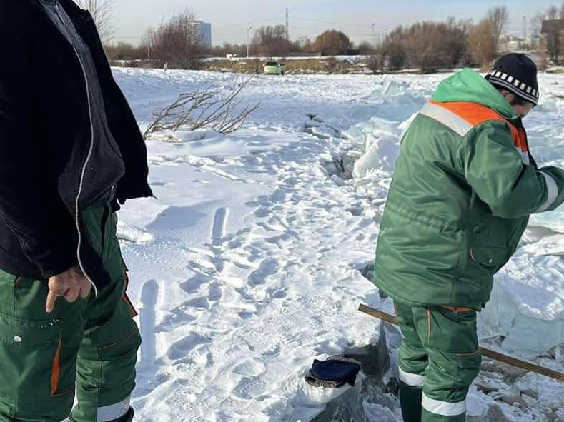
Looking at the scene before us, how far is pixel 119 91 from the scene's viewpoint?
2.12m

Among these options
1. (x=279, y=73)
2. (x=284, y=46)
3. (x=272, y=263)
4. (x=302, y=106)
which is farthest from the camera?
(x=284, y=46)

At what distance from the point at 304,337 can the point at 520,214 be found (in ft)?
5.00

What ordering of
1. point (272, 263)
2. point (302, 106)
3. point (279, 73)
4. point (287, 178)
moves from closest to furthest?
point (272, 263) < point (287, 178) < point (302, 106) < point (279, 73)

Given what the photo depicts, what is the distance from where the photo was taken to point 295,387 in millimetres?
3145

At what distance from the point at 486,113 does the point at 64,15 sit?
1487 mm

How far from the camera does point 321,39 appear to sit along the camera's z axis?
2000 inches

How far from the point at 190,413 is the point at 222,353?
624 mm

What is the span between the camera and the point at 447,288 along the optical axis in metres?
2.68

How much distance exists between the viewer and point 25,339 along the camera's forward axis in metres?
1.88

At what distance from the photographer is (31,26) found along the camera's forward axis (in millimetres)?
1769

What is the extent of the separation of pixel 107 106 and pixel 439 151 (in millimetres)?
1243

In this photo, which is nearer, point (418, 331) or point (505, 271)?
point (418, 331)

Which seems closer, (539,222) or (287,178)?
(539,222)

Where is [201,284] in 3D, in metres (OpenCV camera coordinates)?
(-0.49, 0.45, 4.54)

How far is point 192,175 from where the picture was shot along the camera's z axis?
283 inches

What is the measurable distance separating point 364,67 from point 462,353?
34792mm

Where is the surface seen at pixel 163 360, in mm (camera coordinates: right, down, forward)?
(-545, 685, 3460)

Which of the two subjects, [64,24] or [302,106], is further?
[302,106]

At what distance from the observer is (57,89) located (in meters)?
1.81

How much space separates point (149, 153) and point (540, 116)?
734 centimetres

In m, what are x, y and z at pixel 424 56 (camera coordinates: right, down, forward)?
(7.28, -7.86, 36.65)

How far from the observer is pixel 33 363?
1.89 metres
